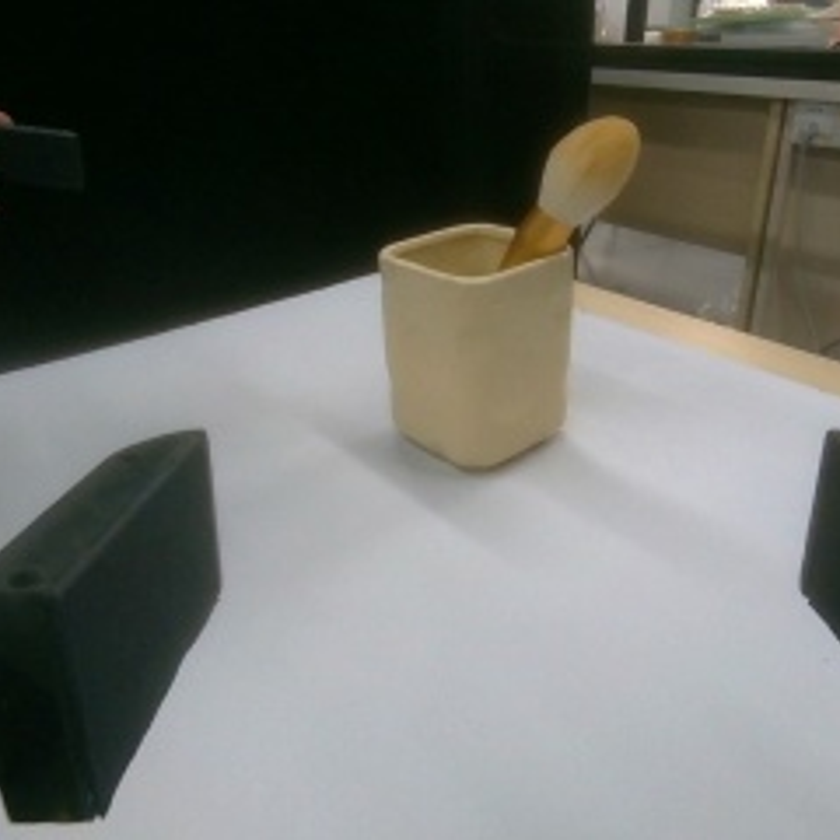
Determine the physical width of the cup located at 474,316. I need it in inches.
3.8 inches.
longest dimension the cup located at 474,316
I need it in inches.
5.5 inches.
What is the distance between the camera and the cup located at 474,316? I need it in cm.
36.1 centimeters.
